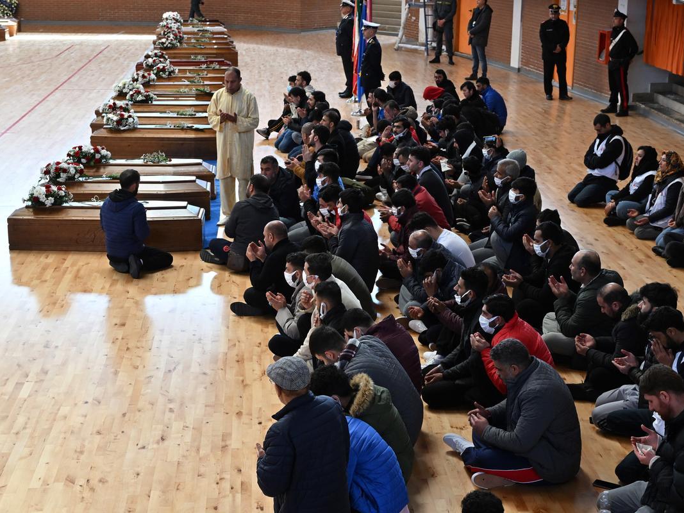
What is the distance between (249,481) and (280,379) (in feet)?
4.86

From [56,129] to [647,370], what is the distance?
11.9 meters

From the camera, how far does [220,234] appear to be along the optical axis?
30.5 ft

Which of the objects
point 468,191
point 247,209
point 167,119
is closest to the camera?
point 247,209

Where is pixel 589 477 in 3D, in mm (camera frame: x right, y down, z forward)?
(1379, 1230, 4972)

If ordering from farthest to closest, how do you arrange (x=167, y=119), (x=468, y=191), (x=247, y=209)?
(x=167, y=119) > (x=468, y=191) > (x=247, y=209)

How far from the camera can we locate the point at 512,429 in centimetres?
471

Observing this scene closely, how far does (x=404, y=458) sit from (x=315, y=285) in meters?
1.44

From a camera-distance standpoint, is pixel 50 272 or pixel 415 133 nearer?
pixel 50 272

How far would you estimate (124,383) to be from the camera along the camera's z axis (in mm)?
6121

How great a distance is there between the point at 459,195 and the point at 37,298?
4372 millimetres

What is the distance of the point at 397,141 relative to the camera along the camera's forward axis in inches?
389

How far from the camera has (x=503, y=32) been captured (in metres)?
21.0

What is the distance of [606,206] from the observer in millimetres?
9687

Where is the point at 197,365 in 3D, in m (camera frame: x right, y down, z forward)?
(-1.05, 0.79, 6.42)

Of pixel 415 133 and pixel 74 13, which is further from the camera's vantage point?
pixel 74 13

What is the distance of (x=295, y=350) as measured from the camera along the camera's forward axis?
6278 millimetres

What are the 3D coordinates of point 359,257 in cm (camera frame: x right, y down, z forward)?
(14, 1, 710)

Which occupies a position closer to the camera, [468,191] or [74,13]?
[468,191]

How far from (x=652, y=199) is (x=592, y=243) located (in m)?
0.75

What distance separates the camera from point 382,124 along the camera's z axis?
10.6 m

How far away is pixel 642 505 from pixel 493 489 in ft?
2.92

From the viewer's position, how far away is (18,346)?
6.69 metres
